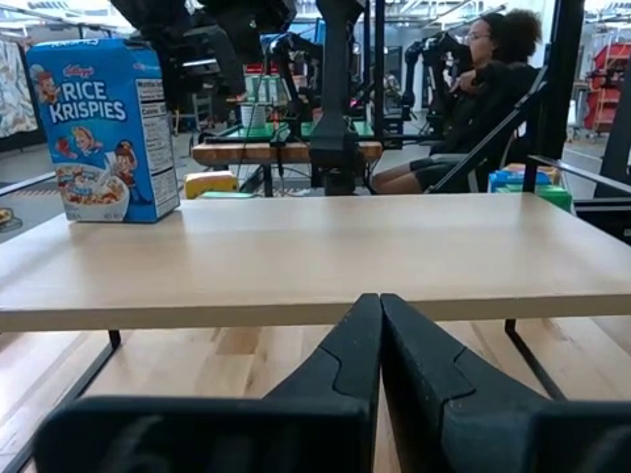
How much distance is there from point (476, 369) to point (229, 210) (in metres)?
0.30

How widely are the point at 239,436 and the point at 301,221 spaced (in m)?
0.28

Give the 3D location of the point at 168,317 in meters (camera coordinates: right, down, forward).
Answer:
(-0.068, 0.038, 0.203)

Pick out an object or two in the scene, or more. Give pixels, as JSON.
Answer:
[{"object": "seated person", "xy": [487, 91]}]

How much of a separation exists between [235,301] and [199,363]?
0.22m

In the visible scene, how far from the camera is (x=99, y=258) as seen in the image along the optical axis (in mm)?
262

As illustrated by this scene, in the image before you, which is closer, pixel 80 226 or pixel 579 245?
pixel 579 245

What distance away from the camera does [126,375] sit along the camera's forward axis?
38.0 centimetres

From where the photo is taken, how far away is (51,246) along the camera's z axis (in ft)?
0.93

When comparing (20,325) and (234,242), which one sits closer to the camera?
(20,325)

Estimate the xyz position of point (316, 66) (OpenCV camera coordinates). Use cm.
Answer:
(0.2, -28.1, 70.6)

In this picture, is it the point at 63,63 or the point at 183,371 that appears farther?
the point at 183,371

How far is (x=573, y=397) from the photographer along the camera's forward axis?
12.32 inches

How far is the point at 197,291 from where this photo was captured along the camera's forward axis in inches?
8.50

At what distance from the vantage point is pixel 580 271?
216 millimetres

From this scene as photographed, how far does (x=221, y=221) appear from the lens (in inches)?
12.83

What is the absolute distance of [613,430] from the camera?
1.32 inches

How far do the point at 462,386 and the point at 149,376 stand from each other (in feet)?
1.21
